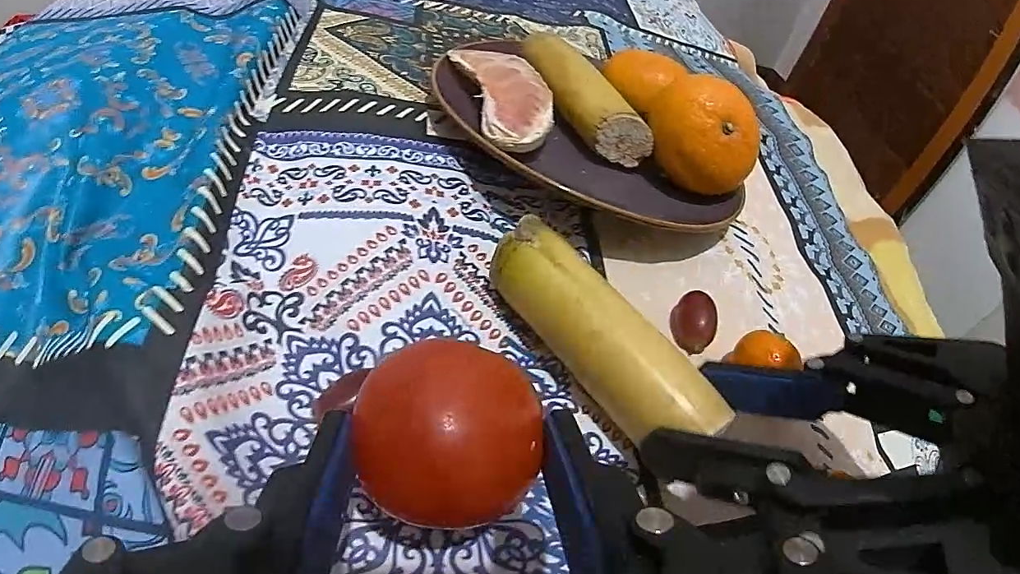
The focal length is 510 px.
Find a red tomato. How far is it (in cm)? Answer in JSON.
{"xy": [448, 415], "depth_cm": 10.6}
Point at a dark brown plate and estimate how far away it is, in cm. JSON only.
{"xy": [562, 163], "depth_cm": 25.1}
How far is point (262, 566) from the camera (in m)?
0.067
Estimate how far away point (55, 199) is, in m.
0.169
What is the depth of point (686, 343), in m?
0.202
